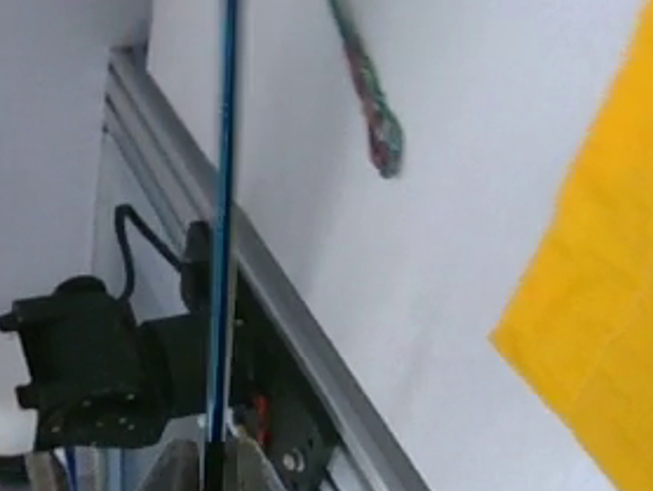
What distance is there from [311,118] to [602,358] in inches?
8.46

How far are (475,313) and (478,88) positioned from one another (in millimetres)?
89

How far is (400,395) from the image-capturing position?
43.6cm

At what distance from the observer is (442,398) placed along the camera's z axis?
407 mm

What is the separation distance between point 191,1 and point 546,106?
0.322 meters

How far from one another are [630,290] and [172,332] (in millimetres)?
304

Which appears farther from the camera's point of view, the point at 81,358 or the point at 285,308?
the point at 285,308

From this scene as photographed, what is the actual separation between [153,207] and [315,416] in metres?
0.269

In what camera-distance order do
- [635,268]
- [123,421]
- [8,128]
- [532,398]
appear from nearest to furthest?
[635,268] < [532,398] < [123,421] < [8,128]

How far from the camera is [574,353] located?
1.076ft

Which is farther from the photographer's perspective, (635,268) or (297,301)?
(297,301)

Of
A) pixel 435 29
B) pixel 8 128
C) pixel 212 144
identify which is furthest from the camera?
pixel 8 128

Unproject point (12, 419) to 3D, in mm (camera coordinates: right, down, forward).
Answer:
(-164, 90, 462)

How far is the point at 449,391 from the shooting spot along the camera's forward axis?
0.401 meters

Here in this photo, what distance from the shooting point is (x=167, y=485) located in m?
0.115

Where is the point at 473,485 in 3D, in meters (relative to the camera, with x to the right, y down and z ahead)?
(0.063, 0.103, 0.394)

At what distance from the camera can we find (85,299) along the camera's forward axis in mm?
511

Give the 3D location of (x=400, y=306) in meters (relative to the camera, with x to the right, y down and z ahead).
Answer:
(0.033, 0.028, 0.426)

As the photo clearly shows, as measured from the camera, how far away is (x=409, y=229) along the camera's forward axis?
0.412 m

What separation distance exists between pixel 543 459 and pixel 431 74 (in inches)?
6.25

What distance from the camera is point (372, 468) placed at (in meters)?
0.463

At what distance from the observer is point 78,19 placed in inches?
28.28
